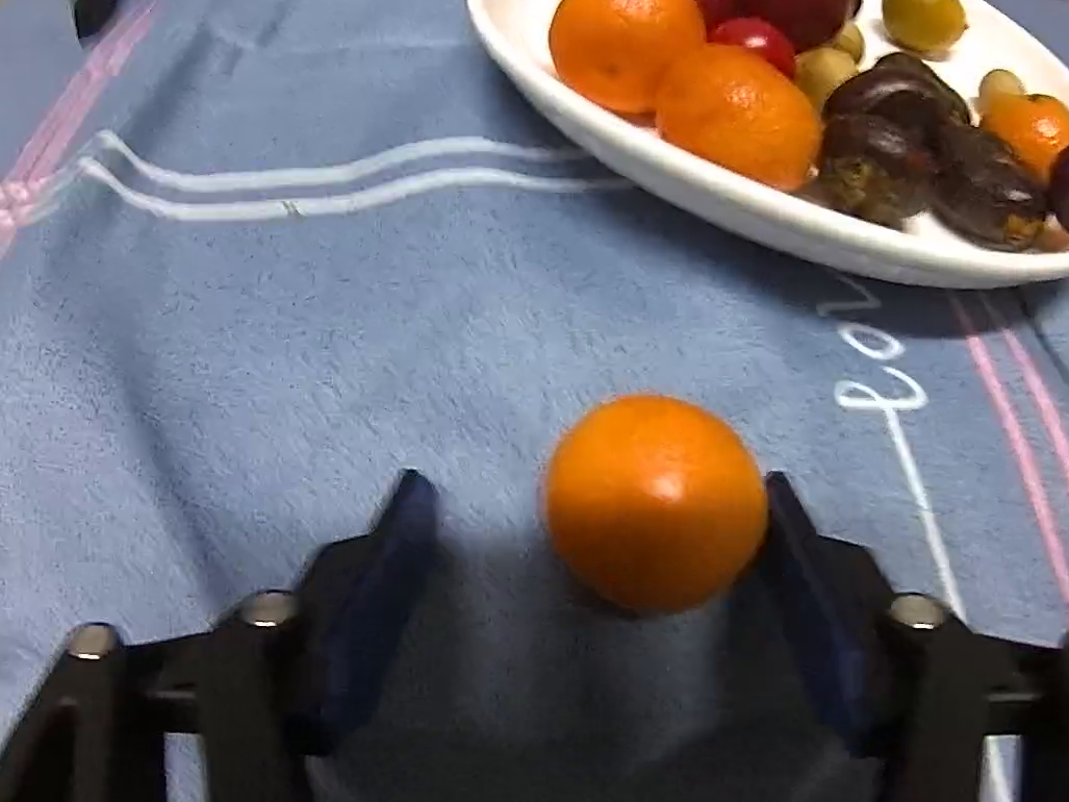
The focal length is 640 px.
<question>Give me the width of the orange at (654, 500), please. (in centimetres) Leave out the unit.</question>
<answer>3.7</answer>
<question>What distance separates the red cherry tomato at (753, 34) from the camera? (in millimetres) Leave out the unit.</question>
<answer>173</answer>
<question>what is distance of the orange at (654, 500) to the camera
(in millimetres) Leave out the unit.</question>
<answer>94</answer>
